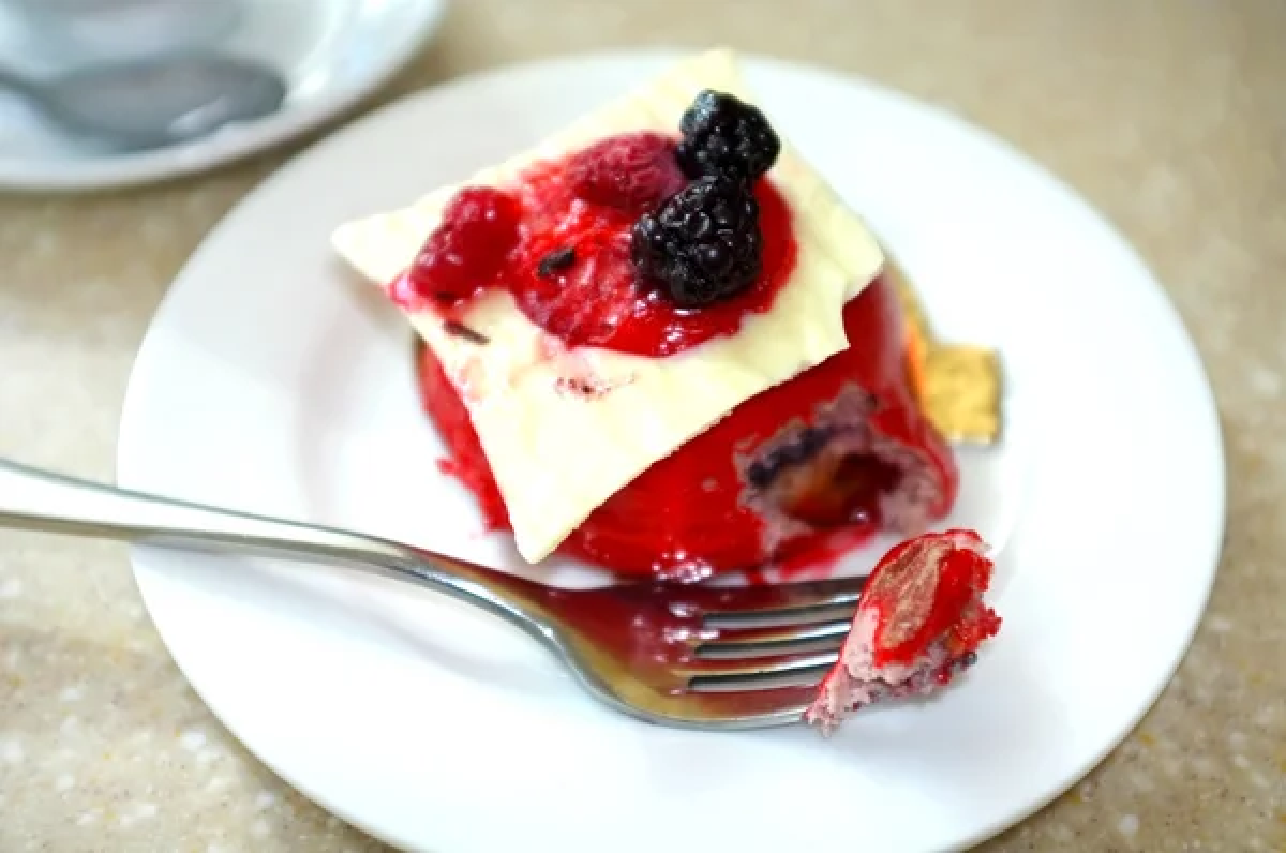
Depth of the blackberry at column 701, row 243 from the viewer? The z-distance from the camera to the blackberry at column 701, row 243 is 27.2 centimeters.
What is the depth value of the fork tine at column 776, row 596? The fork tine at column 776, row 596 lies at roughly 28.0 centimeters from the camera.
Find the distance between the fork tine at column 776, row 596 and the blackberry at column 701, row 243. Taking depth into account, the fork tine at column 776, row 596 and the blackberry at column 701, row 243 are 5.1 centimeters apart.
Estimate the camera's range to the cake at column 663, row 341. In camera coordinates, the cake at column 663, row 341 has a depth of 28.0 centimeters.
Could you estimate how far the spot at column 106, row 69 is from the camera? Measured from the camera, the spot at column 106, row 69 is 36.1 centimeters away.
